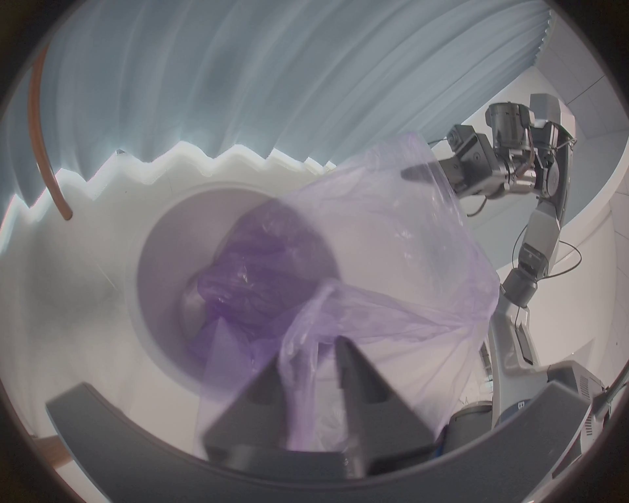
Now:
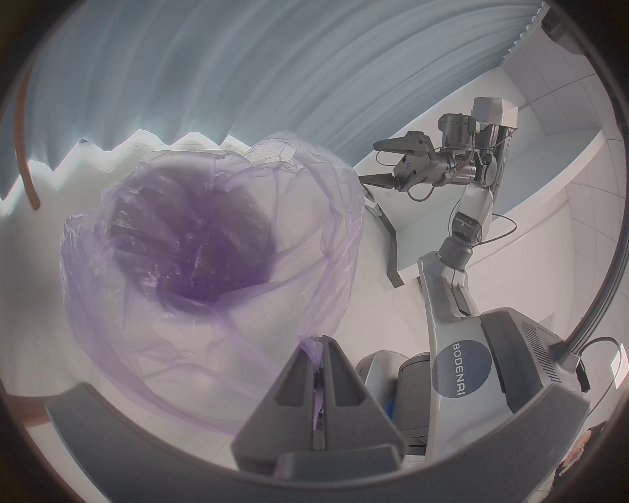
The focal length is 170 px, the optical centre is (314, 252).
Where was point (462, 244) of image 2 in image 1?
[528, 278]
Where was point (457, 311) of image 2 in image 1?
[522, 360]
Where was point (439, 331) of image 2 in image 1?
[504, 386]
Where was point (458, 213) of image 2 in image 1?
[527, 243]
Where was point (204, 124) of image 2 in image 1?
[250, 137]
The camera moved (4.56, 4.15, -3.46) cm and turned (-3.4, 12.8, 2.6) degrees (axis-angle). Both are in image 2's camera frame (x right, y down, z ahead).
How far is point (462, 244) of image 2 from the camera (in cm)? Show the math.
Match in image 1: (528, 278)
Lens distortion: too large to triangulate
Estimated depth ≈ 33.2 cm
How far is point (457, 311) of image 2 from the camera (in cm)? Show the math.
Match in image 1: (522, 360)
Lens distortion: too large to triangulate
Estimated depth ≈ 23.9 cm
